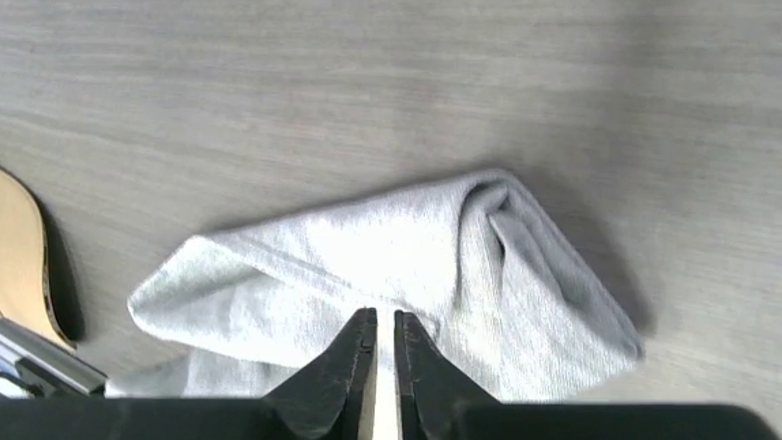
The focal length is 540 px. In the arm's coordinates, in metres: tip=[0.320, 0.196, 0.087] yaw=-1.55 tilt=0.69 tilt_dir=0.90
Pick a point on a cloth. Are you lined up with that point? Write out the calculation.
Cloth: pixel (465, 251)
Going straight down, the gripper lands at: (458, 259)
Error right in the picture: about 0.002 m
Error up in the picture: about 0.003 m
Picture right, in the arm's axes = (cos(yaw), sin(yaw)) = (cos(-1.55), sin(-1.55)) = (0.021, -1.000)
Picture up, in the arm's axes = (-sin(yaw), cos(yaw)) = (1.000, 0.021)
Move = error right * picture right + error up * picture up = 0.002 * (0.021, -1.000) + 0.003 * (1.000, 0.021) = (0.003, -0.002) m
Target = tip + move = (0.320, 0.196) + (0.003, -0.002) = (0.323, 0.194) m
Distance to move = sqrt(0.003^2 + (-0.002)^2) = 0.004 m
Lined up (within 0.02 m)? 0.004 < 0.02, so yes
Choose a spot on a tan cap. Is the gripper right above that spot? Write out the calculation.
Tan cap: pixel (2, 271)
Going straight down, the gripper lands at: (458, 259)
Error right in the picture: about -0.382 m
Error up in the picture: about -0.113 m
Picture right, in the arm's axes = (cos(yaw), sin(yaw)) = (cos(-1.55), sin(-1.55)) = (0.021, -1.000)
Picture up, in the arm's axes = (-sin(yaw), cos(yaw)) = (1.000, 0.021)
Move = error right * picture right + error up * picture up = -0.382 * (0.021, -1.000) + (-0.113) * (1.000, 0.021) = (-0.121, 0.380) m
Target = tip + move = (0.320, 0.196) + (-0.121, 0.380) = (0.199, 0.576) m
Distance to move = sqrt((-0.121)^2 + 0.380^2) = 0.399 m
Lined up (within 0.02 m)? 0.399 >= 0.02, so no
